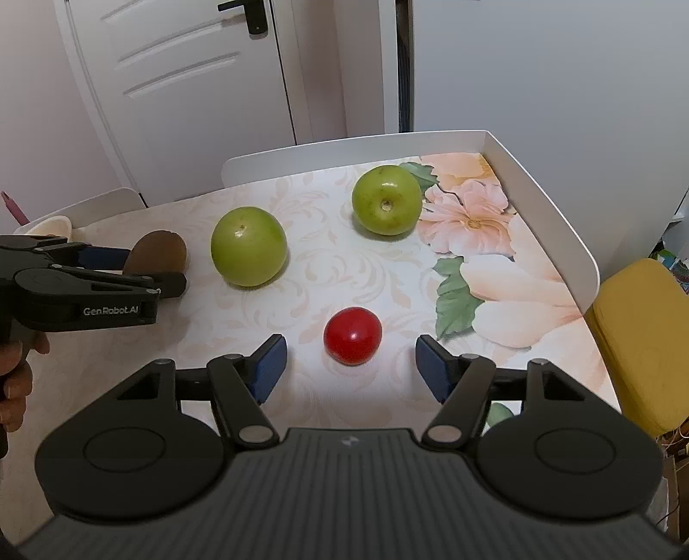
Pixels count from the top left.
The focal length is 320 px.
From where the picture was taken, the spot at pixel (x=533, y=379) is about 74 millimetres away.
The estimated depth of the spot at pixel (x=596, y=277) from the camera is 159 millimetres.
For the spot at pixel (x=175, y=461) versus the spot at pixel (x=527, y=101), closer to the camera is the spot at pixel (x=175, y=461).
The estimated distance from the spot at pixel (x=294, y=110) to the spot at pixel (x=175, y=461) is 1196 millimetres.
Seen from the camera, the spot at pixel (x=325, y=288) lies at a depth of 219 millimetres.
